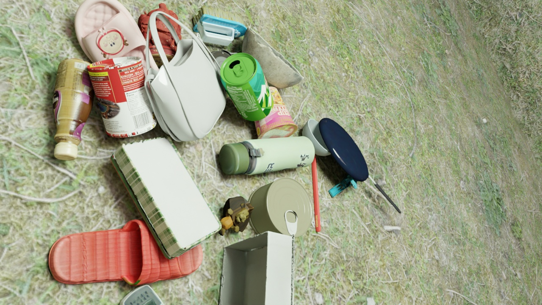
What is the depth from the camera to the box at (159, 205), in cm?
66.8
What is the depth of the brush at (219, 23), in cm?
90.9
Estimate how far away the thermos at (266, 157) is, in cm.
86.1
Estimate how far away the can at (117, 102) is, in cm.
65.9
